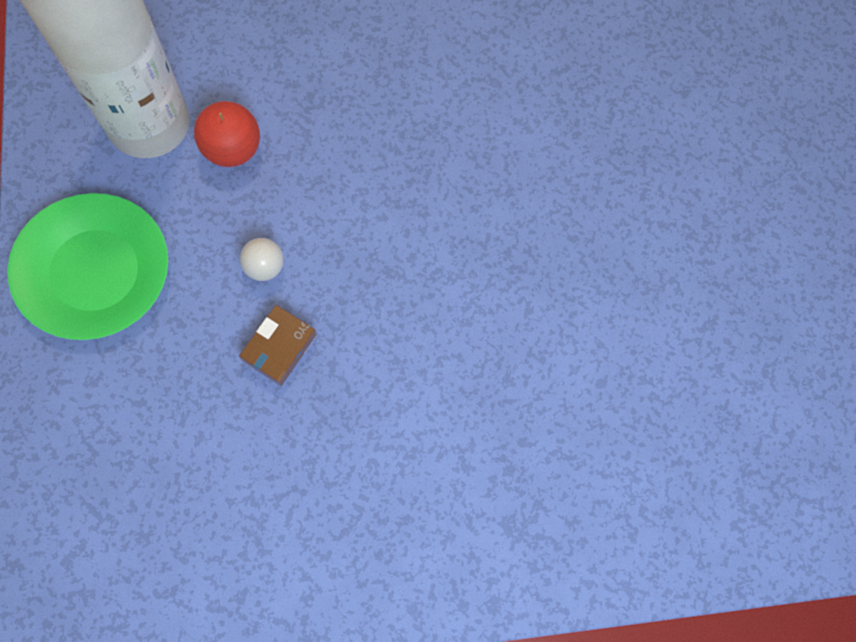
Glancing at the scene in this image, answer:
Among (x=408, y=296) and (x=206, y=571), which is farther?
(x=408, y=296)

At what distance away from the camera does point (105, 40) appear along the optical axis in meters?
0.628

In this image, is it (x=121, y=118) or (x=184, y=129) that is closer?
(x=121, y=118)

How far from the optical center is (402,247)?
0.811 m

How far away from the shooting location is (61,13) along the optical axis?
0.588m

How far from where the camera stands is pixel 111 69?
2.173ft

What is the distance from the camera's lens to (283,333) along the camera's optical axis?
0.749 meters

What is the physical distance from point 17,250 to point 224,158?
22.0cm

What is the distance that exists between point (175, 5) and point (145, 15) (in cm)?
22.6

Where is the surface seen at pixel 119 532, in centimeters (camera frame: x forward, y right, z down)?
(71.4, -28.5, 19.6)

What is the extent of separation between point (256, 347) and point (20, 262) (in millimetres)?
249

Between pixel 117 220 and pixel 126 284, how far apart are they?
0.068m

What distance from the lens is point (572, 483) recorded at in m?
0.760

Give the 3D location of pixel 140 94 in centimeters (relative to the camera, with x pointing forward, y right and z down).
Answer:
(71.1, -26.5, -20.9)

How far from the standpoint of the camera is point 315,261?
0.799 meters

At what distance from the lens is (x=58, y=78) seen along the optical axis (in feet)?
2.720

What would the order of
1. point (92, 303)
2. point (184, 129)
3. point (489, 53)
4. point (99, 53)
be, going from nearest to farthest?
point (99, 53) → point (92, 303) → point (184, 129) → point (489, 53)
